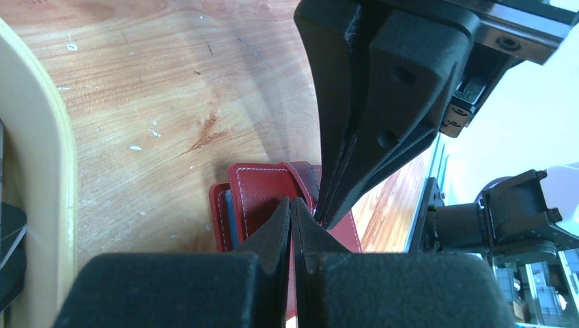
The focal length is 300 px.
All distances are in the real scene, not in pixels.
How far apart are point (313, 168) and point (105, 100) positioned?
11.2 cm

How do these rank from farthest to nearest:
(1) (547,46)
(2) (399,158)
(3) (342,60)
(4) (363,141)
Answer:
(2) (399,158) > (4) (363,141) > (3) (342,60) > (1) (547,46)

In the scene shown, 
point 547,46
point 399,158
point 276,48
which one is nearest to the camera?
point 547,46

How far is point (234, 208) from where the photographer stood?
0.437ft

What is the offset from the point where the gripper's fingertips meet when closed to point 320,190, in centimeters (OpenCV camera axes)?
(1.4, -0.6, 0.6)

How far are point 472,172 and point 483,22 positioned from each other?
67.3 cm

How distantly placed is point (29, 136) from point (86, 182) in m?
0.022

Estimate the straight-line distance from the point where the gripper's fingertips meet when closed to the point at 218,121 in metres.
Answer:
0.057

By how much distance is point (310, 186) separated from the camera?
6.55 inches

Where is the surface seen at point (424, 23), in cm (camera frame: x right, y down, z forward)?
(3.4, -3.7, 7.6)

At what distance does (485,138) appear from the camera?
0.603m

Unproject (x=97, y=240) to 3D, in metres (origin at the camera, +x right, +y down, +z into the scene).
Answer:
(-0.066, 0.025, 0.098)

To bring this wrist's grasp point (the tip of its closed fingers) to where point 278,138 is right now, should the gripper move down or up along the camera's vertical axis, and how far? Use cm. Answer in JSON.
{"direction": "up", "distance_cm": 3.6}

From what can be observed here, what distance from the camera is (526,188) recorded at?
31.3 centimetres

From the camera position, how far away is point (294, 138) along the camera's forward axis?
19.9 centimetres

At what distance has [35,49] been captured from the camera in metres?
0.095

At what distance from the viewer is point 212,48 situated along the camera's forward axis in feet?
0.511

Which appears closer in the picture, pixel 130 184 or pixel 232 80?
pixel 130 184

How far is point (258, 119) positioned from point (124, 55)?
75 millimetres

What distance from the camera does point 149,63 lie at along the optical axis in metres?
0.126

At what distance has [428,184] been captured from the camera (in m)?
0.449

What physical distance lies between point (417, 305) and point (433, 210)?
0.404 meters

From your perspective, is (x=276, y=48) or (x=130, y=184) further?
(x=276, y=48)

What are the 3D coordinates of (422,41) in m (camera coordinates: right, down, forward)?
(0.033, -0.033, 0.076)

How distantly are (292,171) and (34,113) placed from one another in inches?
4.28

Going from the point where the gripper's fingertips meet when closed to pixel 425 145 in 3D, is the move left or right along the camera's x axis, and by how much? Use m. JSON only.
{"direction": "right", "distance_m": 0.072}
